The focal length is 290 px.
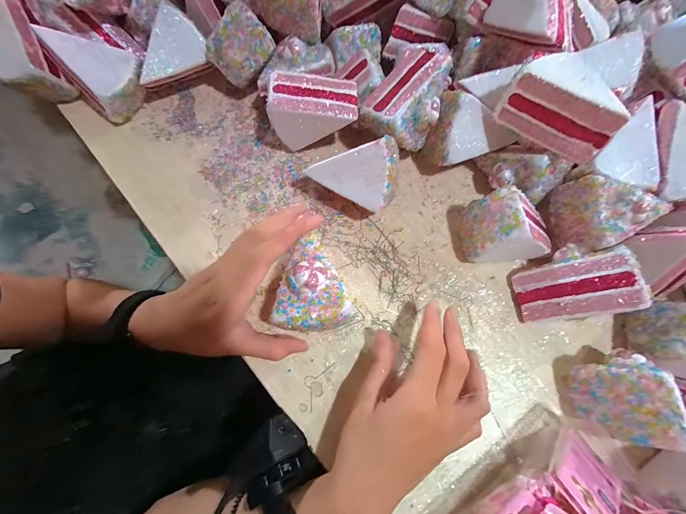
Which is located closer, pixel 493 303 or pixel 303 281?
pixel 303 281

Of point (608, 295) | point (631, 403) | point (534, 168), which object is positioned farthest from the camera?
point (534, 168)

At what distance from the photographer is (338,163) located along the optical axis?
0.267 meters

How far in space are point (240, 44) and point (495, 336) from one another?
1.278 feet

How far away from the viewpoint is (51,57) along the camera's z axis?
0.997 ft

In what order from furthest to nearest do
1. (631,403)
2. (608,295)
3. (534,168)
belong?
(534,168), (608,295), (631,403)

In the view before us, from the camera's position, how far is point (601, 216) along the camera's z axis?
0.837 feet

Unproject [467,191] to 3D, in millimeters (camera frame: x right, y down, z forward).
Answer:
(137, -73, 324)

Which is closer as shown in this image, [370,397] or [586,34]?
[370,397]

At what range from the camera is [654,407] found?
0.674ft

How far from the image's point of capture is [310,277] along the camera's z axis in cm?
22.2

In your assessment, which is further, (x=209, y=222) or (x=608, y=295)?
(x=209, y=222)

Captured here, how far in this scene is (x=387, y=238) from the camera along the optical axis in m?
0.305

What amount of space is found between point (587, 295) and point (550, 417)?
0.109 meters

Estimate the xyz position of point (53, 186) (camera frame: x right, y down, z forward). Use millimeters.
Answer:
(-1139, -277, 1157)

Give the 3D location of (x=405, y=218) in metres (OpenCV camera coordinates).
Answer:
(0.066, -0.041, 0.312)

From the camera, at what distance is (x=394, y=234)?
0.306 metres

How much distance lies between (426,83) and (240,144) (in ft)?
0.684

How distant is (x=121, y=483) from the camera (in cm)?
28.0

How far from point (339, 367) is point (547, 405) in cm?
18.3

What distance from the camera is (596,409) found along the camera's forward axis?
23.2 centimetres

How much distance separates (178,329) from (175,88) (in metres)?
0.305

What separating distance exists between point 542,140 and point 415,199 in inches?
4.79
